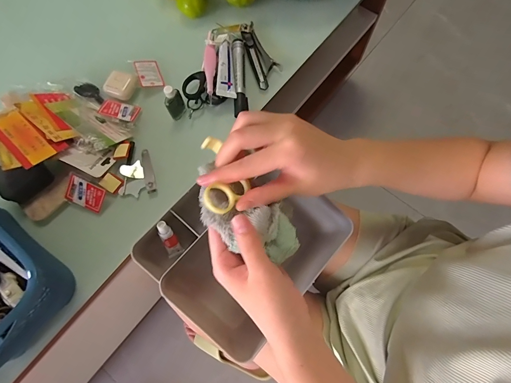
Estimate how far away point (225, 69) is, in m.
0.43
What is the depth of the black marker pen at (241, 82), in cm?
44.1
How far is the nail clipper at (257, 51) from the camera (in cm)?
45.8
